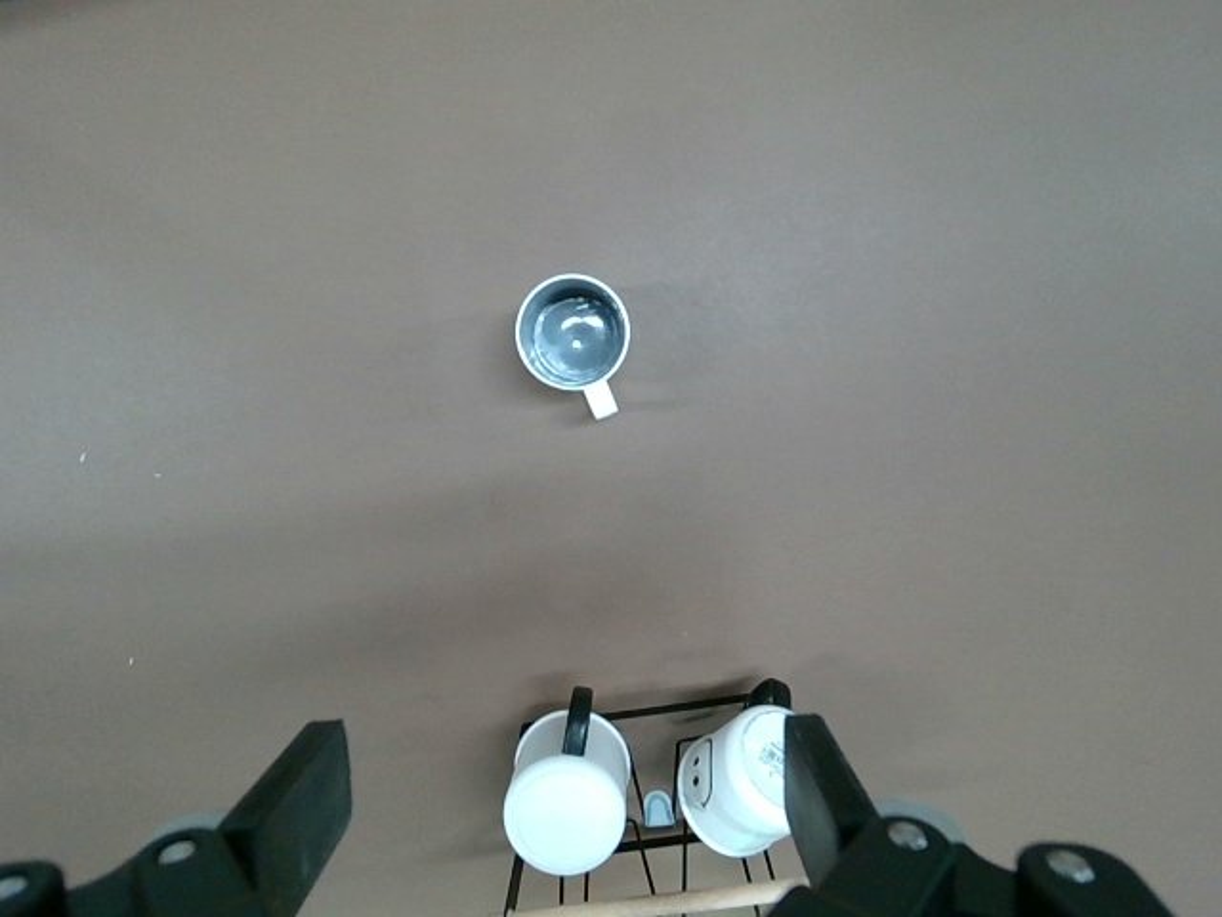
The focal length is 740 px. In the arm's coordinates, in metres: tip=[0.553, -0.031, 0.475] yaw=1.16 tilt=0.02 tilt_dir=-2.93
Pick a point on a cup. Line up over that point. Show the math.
Cup: pixel (566, 801)
Spot straight below the gripper: (603, 474)
Offset right in the image ≈ -0.027 m
Offset up in the image ≈ -0.213 m
Image right, in the arm's axes = (cos(yaw), sin(yaw)) = (cos(1.16), sin(1.16)) = (0.399, 0.917)
Image up, in the arm's axes = (-sin(yaw), cos(yaw)) = (-0.917, 0.399)
Move = offset right × image right + offset up × image up = -0.027 × (0.399, 0.917) + (-0.213) × (-0.917, 0.399) = (0.185, -0.110) m
New position = tip + move = (0.553, -0.031) + (0.185, -0.110) = (0.738, -0.141) m
Distance to move = √(0.185² + (-0.110)²) = 0.215 m
Lined up to begin with (within 0.02 m)? 0.215 ≥ 0.02, so no
